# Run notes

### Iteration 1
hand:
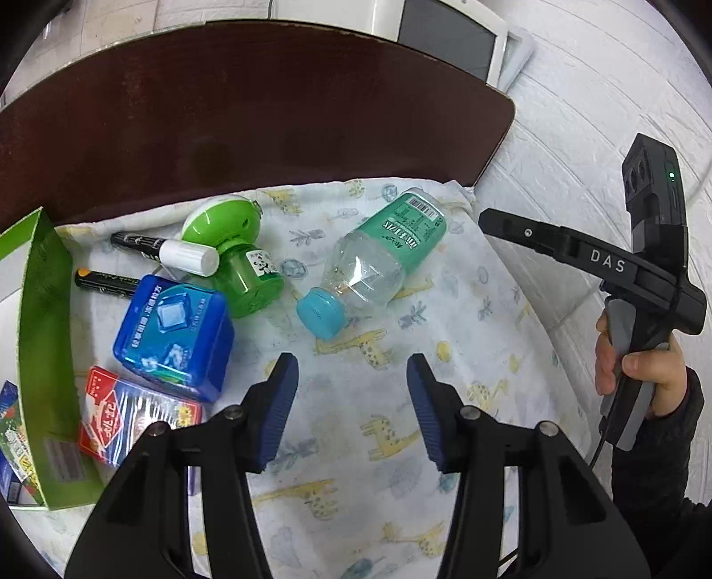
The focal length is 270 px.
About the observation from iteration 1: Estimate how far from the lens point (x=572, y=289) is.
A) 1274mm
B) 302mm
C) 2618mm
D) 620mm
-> B
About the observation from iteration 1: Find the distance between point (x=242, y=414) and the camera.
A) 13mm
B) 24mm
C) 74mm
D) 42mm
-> C

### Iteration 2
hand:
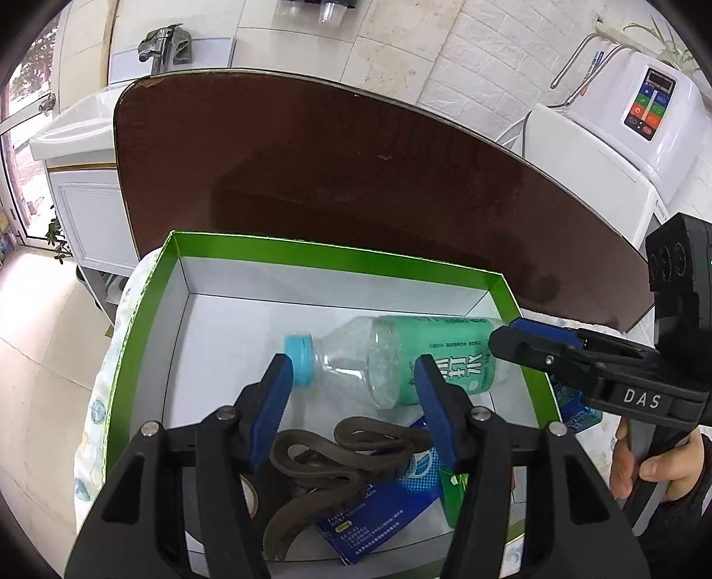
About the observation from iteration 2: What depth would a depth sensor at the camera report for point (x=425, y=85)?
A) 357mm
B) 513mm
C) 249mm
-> B
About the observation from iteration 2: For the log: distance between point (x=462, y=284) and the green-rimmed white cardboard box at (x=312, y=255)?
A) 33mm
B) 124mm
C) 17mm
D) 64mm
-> B
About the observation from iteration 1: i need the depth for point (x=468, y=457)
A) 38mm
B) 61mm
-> B
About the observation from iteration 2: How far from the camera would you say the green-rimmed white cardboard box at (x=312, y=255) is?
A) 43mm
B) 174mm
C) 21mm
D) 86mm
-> B
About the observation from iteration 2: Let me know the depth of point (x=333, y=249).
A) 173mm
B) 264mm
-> A
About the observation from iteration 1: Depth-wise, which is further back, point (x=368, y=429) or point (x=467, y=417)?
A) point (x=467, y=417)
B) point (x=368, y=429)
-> B
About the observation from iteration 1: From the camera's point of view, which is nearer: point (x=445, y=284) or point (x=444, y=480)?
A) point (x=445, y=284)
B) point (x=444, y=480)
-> B
